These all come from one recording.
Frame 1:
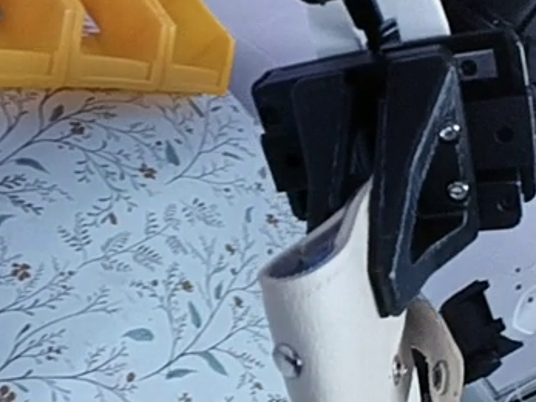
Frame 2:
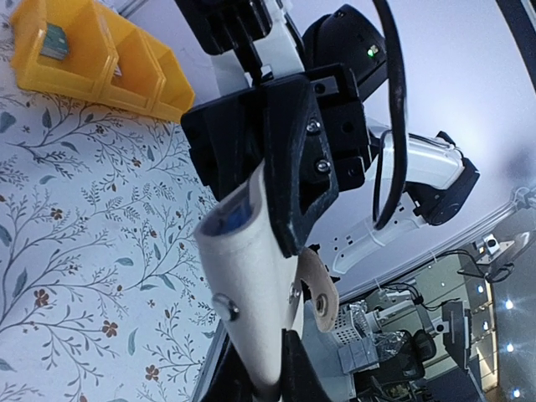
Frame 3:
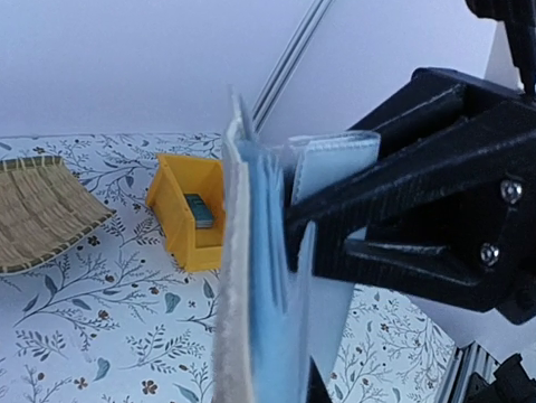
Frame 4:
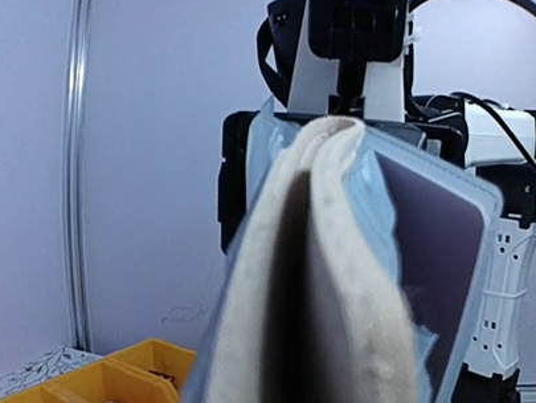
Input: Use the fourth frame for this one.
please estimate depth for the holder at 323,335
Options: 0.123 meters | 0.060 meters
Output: 0.060 meters
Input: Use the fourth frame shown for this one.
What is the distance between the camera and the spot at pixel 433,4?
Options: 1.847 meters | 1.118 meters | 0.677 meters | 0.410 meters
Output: 0.677 meters
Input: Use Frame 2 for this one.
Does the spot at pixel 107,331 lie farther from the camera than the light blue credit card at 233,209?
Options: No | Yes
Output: Yes
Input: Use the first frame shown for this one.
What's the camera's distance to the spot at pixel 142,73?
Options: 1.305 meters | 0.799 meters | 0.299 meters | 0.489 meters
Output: 0.489 meters
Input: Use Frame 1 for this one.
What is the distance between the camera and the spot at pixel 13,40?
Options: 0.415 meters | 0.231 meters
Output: 0.415 meters
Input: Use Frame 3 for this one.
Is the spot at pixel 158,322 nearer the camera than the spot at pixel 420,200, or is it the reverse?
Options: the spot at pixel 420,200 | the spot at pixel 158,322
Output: the spot at pixel 420,200
